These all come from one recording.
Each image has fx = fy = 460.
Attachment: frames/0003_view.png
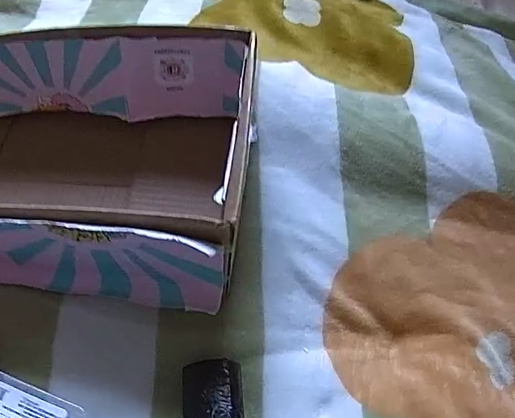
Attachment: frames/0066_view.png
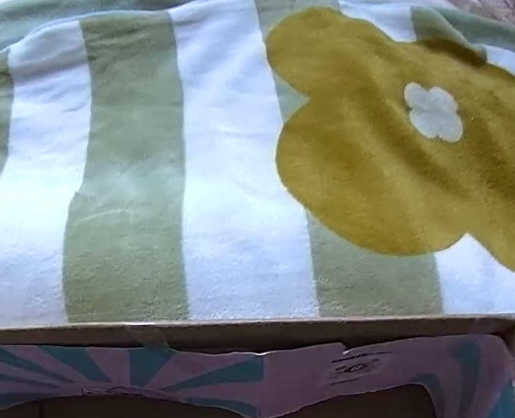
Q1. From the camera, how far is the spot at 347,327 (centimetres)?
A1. 14.3 cm.

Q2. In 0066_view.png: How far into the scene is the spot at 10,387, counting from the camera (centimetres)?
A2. 17.7 cm.

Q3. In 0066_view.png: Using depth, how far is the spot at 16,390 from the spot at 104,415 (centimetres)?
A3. 5.2 cm.

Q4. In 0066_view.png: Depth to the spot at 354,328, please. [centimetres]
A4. 14.3 cm.

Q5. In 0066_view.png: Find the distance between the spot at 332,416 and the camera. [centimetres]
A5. 21.4 cm.

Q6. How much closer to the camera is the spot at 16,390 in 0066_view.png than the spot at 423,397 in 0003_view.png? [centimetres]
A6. 9.3 cm.

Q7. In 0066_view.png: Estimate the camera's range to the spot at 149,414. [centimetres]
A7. 21.2 cm.

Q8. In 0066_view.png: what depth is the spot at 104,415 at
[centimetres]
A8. 21.0 cm.

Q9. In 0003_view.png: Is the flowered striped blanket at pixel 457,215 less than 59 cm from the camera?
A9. Yes.

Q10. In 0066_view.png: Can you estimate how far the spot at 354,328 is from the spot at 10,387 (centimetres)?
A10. 15.5 cm.

